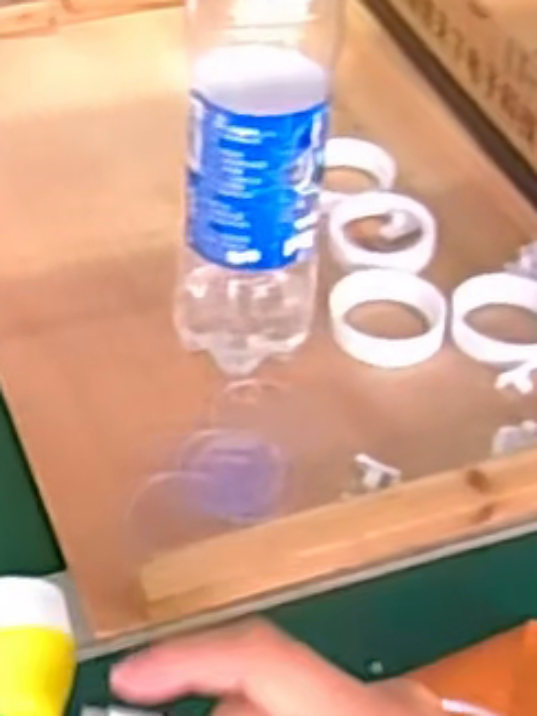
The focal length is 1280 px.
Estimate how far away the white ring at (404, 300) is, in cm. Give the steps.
Endpoints: (329, 320), (446, 320)
Actual size ≈ 5.6 cm
Size in the image = 446 − 329 = 117 px
Depth = focal length × actual size / size in the image = 1280 × 5.6 / 117 = 61.3 cm
